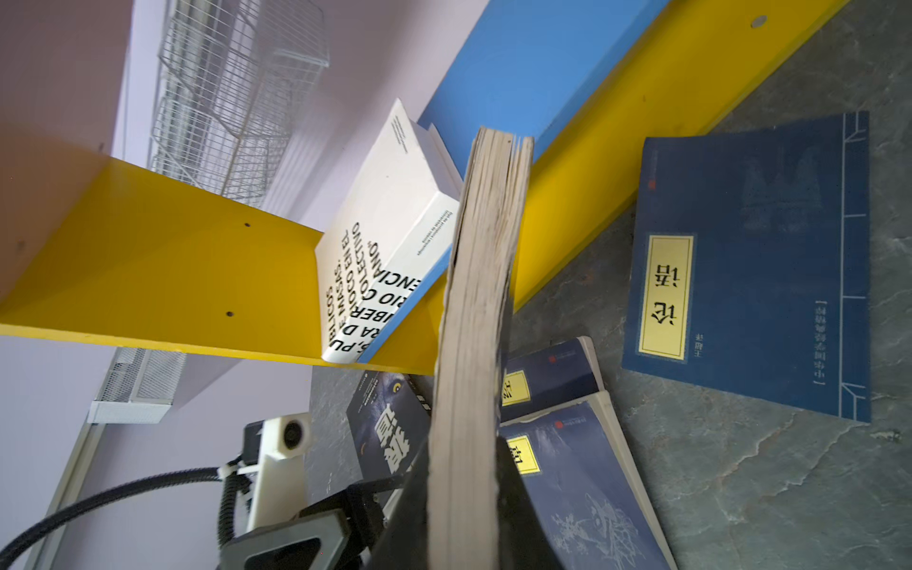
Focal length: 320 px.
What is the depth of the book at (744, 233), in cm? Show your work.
Actual span ~ 18.2 cm
Edges: (744, 132), (746, 395)
Span in the image = sqrt((746 - 744)**2 + (395 - 132)**2) = 263 px
Distance from the camera = focal length * actual span / span in the image = 320 * 18.2 / 263 = 22.1 cm
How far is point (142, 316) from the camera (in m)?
0.259
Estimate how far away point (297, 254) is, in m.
0.408
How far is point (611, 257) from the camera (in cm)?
32.2
